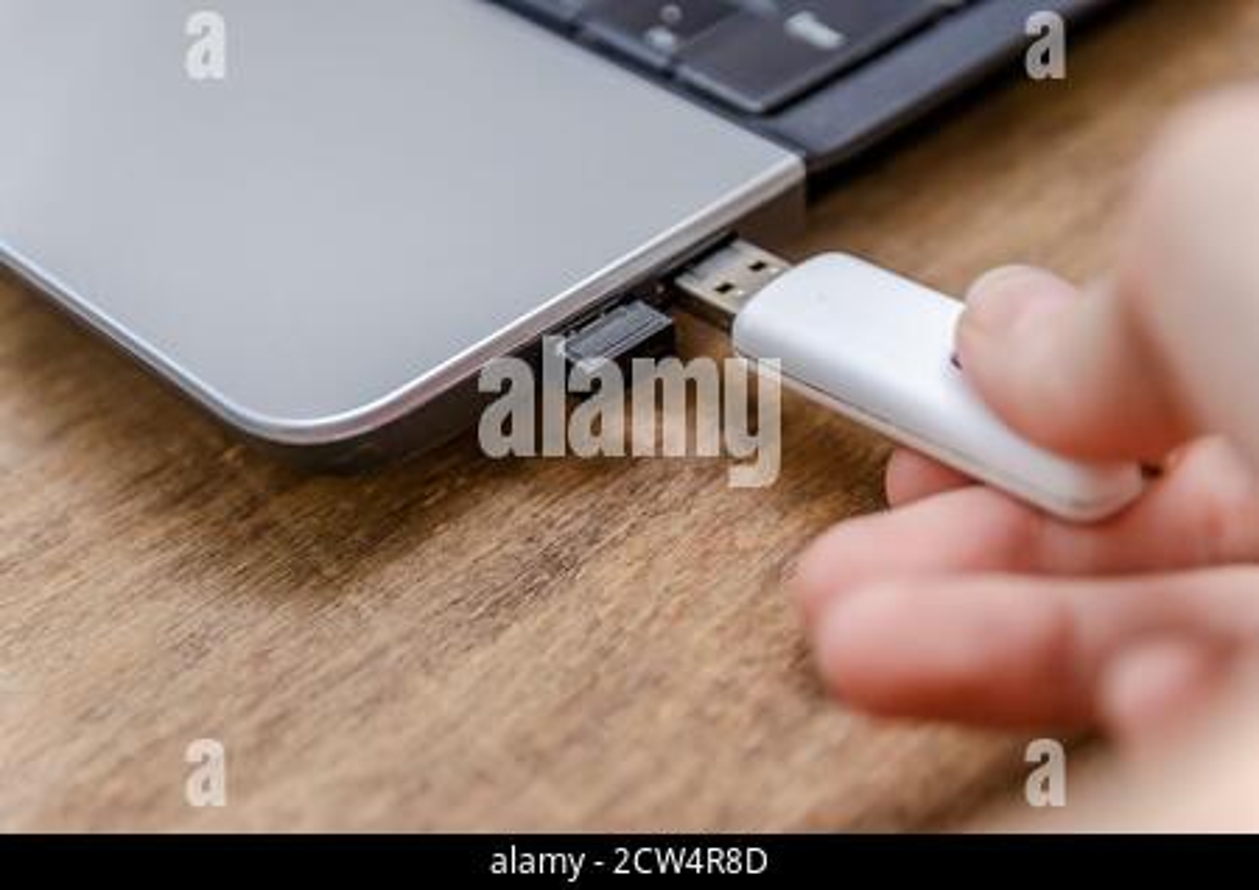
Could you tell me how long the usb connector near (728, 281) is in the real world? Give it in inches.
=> 0.5 inches
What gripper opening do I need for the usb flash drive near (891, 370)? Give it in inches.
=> 0.6 inches
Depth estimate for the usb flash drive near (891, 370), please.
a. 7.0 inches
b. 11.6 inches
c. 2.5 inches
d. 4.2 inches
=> b. 11.6 inches
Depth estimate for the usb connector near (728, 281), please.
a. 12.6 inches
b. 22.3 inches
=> a. 12.6 inches
